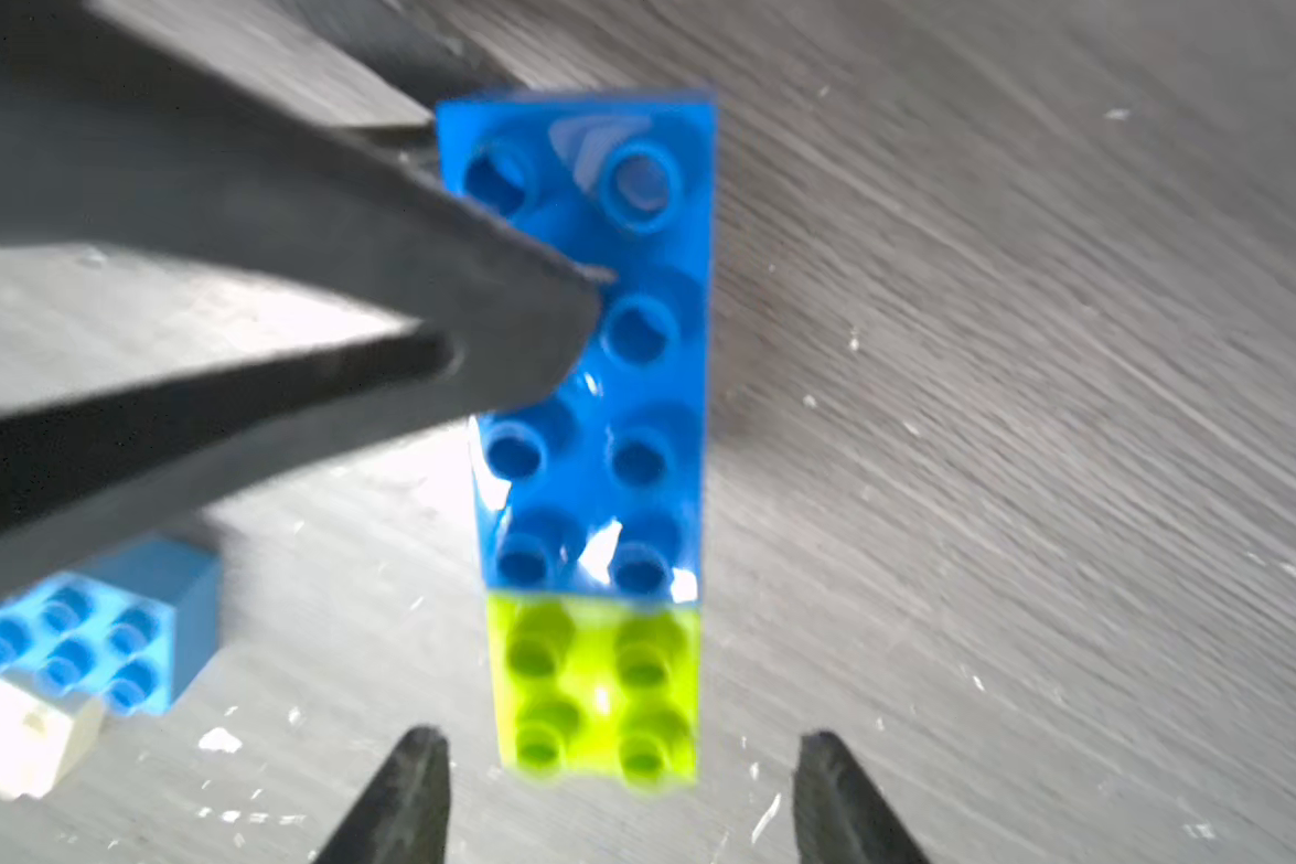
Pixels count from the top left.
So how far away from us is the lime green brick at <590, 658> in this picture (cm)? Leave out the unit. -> 10.6
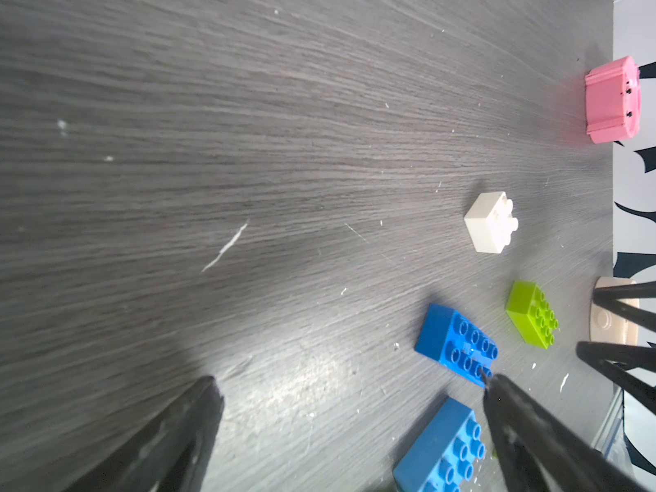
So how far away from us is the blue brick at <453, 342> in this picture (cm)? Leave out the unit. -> 16.4
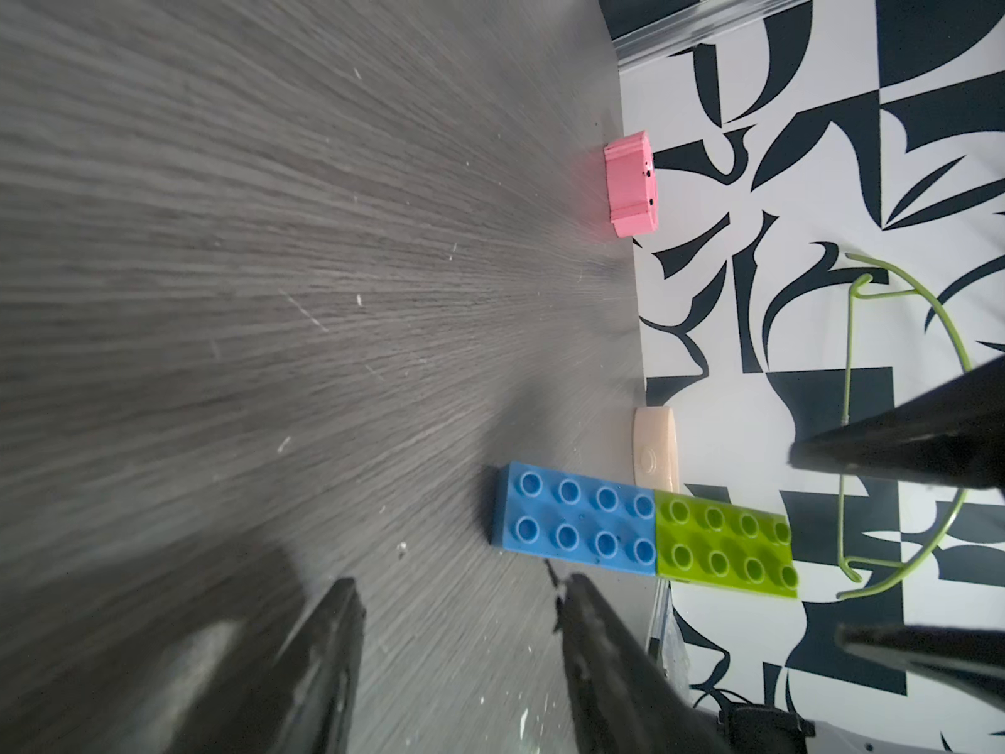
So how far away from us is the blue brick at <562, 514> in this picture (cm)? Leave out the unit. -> 15.4
